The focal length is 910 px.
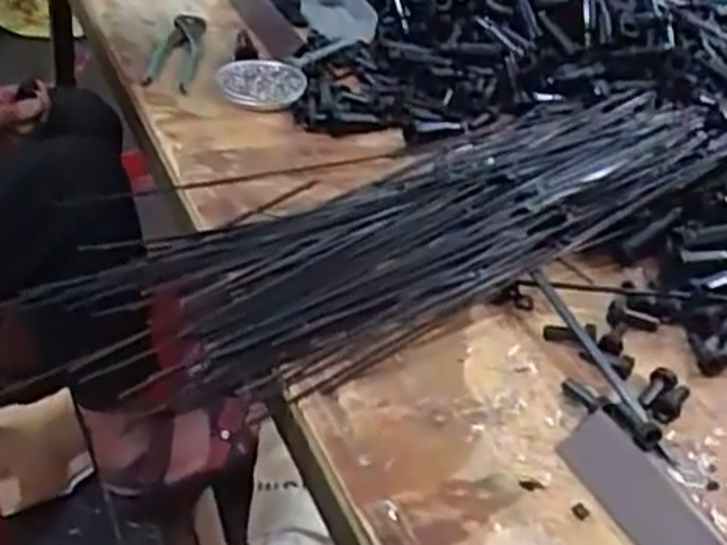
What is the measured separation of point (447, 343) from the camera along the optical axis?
65.6 cm

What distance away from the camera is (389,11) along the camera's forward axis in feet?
3.411

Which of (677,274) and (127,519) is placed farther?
(127,519)

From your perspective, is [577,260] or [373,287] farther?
[577,260]

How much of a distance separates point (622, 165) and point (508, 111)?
17.9cm

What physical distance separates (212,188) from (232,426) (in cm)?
45.6

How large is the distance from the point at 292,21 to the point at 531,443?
63.7cm

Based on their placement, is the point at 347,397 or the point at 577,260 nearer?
the point at 347,397

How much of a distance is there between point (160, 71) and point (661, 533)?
629 mm

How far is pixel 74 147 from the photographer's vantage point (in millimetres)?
1005

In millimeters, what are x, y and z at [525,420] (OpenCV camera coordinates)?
(106, 97, 606)

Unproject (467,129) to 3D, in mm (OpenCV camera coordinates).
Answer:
(103, -142, 908)

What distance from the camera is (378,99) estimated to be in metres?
0.918

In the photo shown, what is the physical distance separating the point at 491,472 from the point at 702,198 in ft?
1.174

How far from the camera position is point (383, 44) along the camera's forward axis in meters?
0.998

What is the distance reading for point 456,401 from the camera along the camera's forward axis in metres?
0.605

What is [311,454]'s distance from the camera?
0.580m

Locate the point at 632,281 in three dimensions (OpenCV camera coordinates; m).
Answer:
(0.212, 0.007, 0.734)

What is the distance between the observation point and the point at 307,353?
61.6cm

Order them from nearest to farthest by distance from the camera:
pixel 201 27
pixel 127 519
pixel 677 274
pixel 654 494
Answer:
pixel 654 494 → pixel 677 274 → pixel 201 27 → pixel 127 519

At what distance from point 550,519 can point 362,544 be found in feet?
0.374

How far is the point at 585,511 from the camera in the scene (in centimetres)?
55.1

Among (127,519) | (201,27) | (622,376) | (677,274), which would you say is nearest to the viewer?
(622,376)
